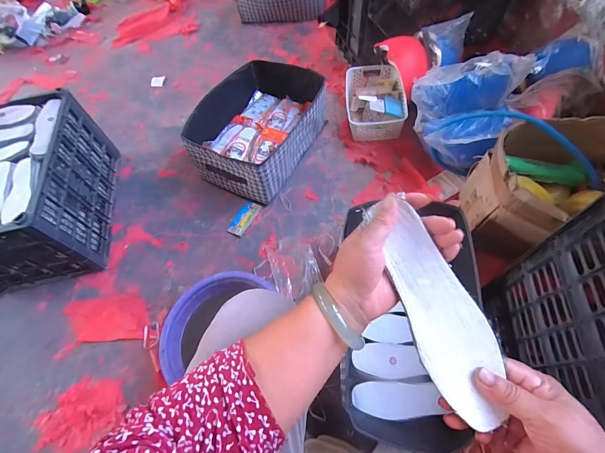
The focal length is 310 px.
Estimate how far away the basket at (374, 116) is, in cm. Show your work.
Edges: (376, 65), (376, 140)
Real size: about 26.9 cm
Size in pixels = 140 - 65 = 75 px
Depth = focal length * real size / size in pixels = 310 * 26.9 / 75 = 111.2 cm
